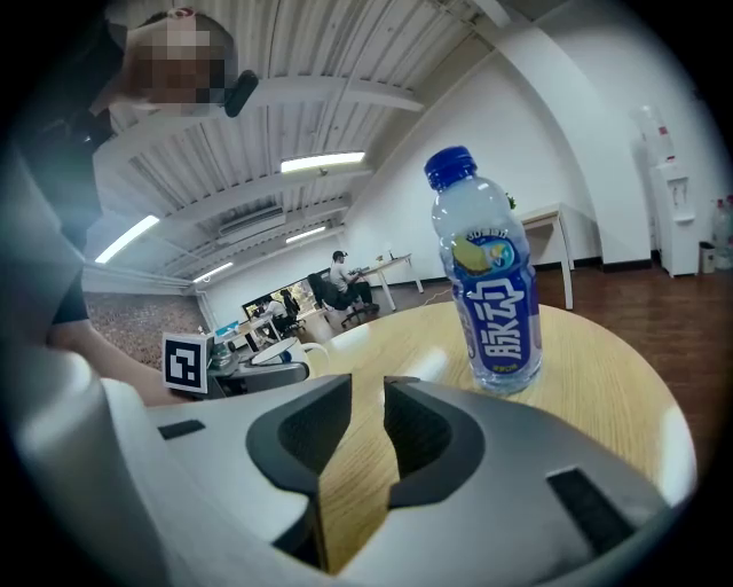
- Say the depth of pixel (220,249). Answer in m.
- Roughly 3.175 m
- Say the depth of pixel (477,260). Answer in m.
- Roughly 0.106 m
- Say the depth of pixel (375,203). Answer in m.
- Roughly 3.611 m
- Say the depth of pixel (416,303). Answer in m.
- Roughly 2.594 m
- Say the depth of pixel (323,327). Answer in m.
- Roughly 3.405 m
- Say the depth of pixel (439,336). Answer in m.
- Roughly 0.267 m
